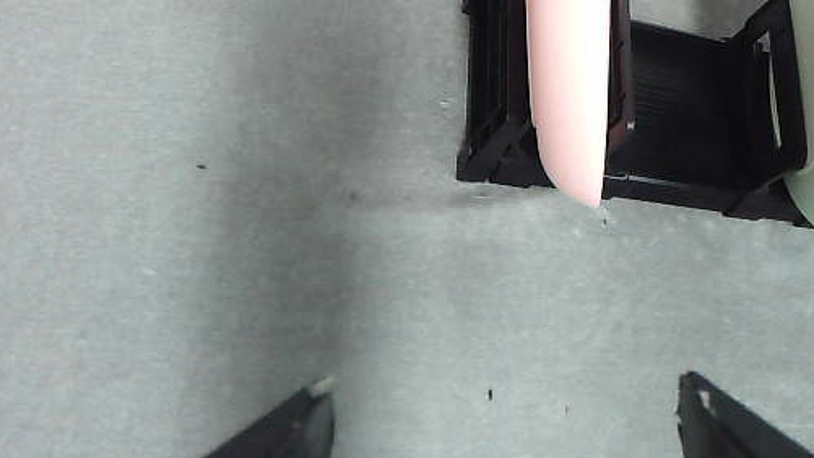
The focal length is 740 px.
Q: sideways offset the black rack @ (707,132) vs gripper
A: Right 12.5 centimeters
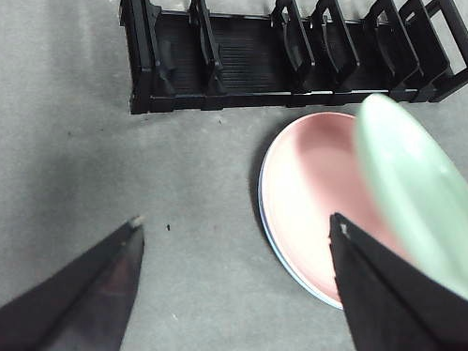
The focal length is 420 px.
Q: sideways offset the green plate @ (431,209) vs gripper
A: Right 16.8 centimeters
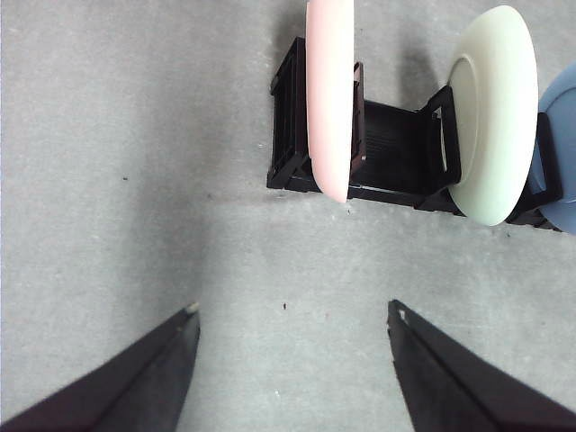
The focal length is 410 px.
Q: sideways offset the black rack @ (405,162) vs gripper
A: Right 12.5 centimeters
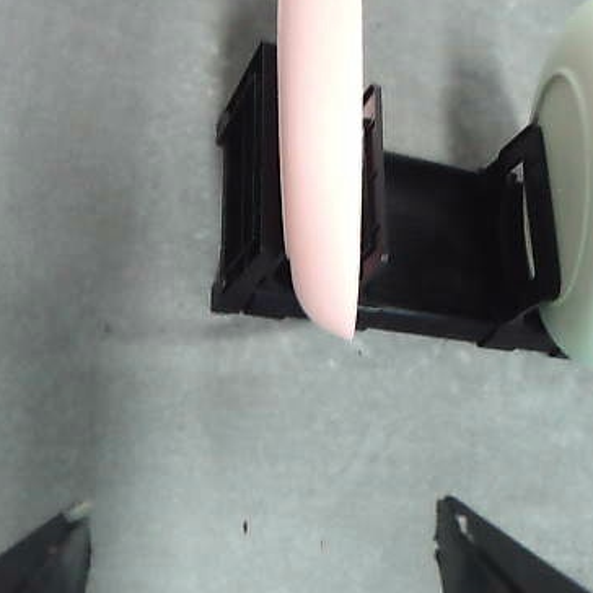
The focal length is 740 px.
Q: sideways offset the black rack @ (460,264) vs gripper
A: Right 12.2 centimeters
